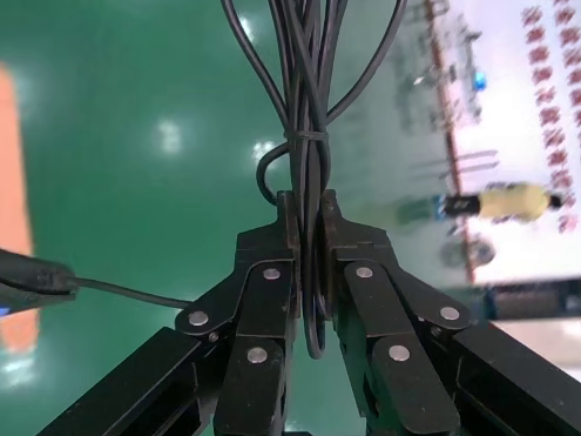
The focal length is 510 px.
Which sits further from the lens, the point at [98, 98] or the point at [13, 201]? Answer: The point at [98, 98].
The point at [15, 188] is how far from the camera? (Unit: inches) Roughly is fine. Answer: 22 in.
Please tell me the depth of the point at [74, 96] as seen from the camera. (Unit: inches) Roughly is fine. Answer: 26 in.
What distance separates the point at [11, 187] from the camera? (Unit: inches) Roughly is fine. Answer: 22 in.
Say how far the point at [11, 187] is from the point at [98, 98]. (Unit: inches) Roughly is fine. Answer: 8 in.
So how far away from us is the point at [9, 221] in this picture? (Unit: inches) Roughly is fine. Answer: 22 in.
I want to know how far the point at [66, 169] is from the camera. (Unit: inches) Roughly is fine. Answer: 25 in.
